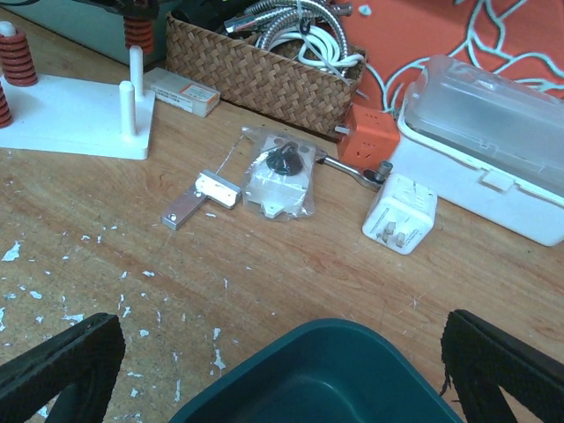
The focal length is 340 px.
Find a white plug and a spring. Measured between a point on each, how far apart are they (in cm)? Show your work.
White plug: at (400, 218), depth ≈ 33.7 cm
Spring: at (137, 28), depth ≈ 36.1 cm
Offset across the image ≈ 33.7 cm
Depth offset = 36.1 - 33.7 = 2.4 cm
Straight-line distance = √(offset across the image² + depth offset²) = √(33.7² + 2.4²) = 33.8 cm
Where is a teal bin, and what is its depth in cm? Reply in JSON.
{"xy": [330, 372], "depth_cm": 24.4}
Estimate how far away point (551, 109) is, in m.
0.394
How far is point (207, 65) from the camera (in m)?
0.449
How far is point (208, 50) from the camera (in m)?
0.437
